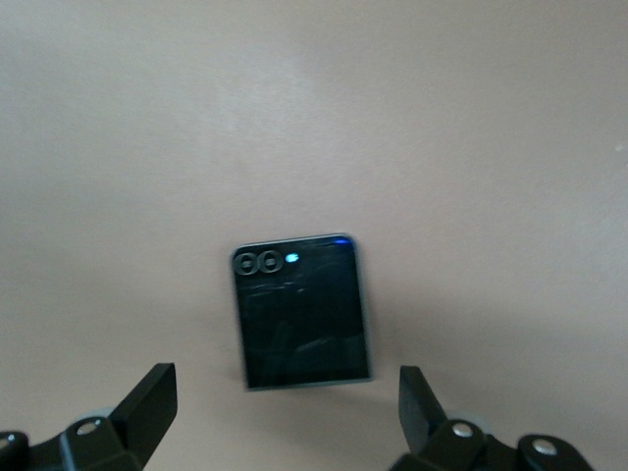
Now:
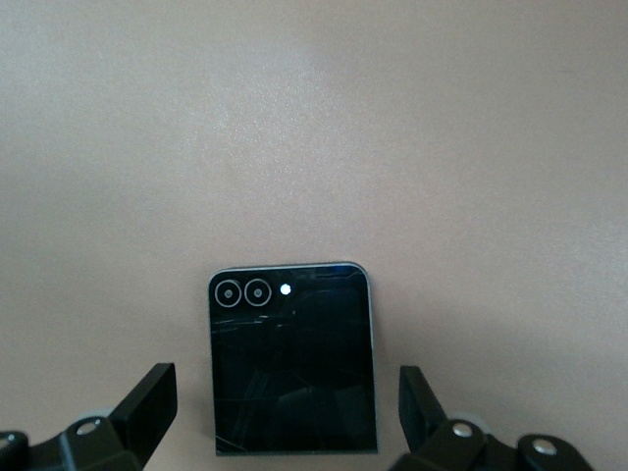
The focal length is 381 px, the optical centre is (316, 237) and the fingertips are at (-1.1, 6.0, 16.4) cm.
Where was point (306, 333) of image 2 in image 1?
[310, 292]
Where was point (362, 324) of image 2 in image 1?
[354, 282]
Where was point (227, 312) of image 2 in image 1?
[246, 279]
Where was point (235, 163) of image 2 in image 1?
[244, 158]
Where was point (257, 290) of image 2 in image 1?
[269, 260]
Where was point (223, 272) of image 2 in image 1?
[240, 247]
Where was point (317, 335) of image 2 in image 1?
[320, 293]
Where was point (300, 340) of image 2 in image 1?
[306, 298]
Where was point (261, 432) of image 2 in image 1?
[287, 370]
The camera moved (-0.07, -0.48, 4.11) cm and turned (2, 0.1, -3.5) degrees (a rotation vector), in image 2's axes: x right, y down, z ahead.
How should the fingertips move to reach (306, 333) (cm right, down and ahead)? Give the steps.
Same point in image 1: (310, 292)
Lens distortion: small
Without the rotation = (310, 292) rotated by (-2, -0.1, 3.5) degrees = (306, 305)
Shift in y = 305 - 333 = -28 px
Pixels from centre = 305 - 237 = 68 px
Depth = (focal length · move down - pixels from centre · move ahead) / shift = (381 · (-0.48) - 68 · 4.11) / (-28) = (-182.88 - 279.48) / (-28) = -462.36 / (-28) = 16.5 cm
Right of the camera = (x - centre x) · depth / focal length = (306 - 316) · 16.5 / 381 = -0.4 cm
Down from the camera = (y - centre y) · depth / focal length = (333 - 237) · 16.5 / 381 = 4.2 cm
Offset = (right, down, depth) - fingertips = (-0.4, 4.2, 16.5) - (-1.1, 6.0, 16.4) = (0.7, -1.8, 0.1) cm
If I closed now, would that point be between the fingertips? maybe
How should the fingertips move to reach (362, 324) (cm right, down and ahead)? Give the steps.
Same point in image 1: (354, 282)
Lens distortion: small
Without the rotation = (354, 282) rotated by (-2, -0.1, 3.5) degrees = (350, 298)
Shift in y = 298 - 324 = -26 px
Pixels from centre = 298 - 237 = 61 px
Depth = (focal length · move down - pixels from centre · move ahead) / shift = (381 · (-0.48) - 61 · 4.11) / (-26) = (-182.88 - 250.71) / (-26) = -433.59 / (-26) = 16.7 cm
Right of the camera = (x - centre x) · depth / focal length = (362 - 316) · 16.7 / 381 = 2.0 cm
Down from the camera = (y - centre y) · depth / focal length = (324 - 237) · 16.7 / 381 = 3.8 cm
Offset = (right, down, depth) - fingertips = (2.0, 3.8, 16.7) - (-1.1, 6.0, 16.4) = (3.1, -2.2, 0.3) cm
If I closed now, would that point be between the fingertips? no
